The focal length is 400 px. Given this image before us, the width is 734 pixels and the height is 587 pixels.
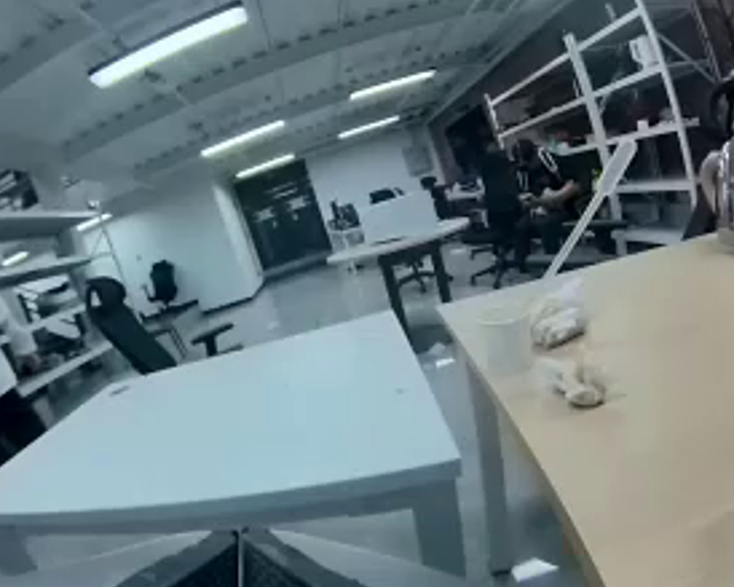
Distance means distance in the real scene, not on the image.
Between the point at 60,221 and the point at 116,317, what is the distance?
2310mm

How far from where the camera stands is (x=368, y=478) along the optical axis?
1.248 ft

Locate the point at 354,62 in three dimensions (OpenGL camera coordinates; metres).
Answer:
(-0.029, 3.021, -5.131)

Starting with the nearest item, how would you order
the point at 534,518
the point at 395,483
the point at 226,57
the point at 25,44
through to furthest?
the point at 395,483 → the point at 534,518 → the point at 25,44 → the point at 226,57

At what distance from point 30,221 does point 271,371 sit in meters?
3.13

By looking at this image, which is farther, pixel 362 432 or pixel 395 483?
pixel 362 432

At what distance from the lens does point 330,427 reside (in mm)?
489

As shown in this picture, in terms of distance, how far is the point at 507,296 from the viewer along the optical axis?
0.84 m

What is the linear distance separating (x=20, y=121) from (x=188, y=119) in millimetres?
2211

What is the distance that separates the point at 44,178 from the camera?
3431 millimetres

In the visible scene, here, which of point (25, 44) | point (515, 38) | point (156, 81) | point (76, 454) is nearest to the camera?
point (76, 454)

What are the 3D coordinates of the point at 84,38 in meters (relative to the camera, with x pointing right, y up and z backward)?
(-1.700, 1.760, -2.019)

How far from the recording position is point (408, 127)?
602.2 centimetres

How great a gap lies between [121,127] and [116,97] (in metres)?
0.54

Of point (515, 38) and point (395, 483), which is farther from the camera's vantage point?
point (515, 38)

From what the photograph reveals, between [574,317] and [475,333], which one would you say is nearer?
[574,317]

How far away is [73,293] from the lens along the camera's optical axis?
2.86 metres

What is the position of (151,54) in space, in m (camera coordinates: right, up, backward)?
(-1.379, 1.726, -2.368)

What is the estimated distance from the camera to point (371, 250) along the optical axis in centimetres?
259.6

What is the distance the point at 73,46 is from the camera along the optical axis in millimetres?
2022

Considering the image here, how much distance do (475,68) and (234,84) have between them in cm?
369.3

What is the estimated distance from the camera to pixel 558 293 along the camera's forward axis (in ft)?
2.04

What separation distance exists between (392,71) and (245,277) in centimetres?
365.4
